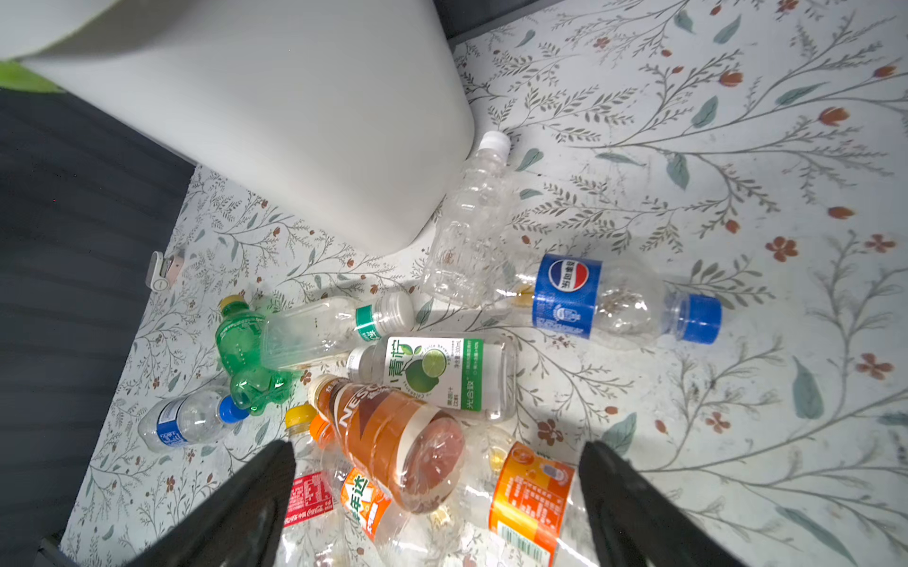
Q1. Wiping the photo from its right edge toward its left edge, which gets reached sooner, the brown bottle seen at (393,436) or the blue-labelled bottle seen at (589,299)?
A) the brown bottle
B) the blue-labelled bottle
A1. B

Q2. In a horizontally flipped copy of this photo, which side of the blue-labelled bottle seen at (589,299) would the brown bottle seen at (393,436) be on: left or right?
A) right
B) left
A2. A

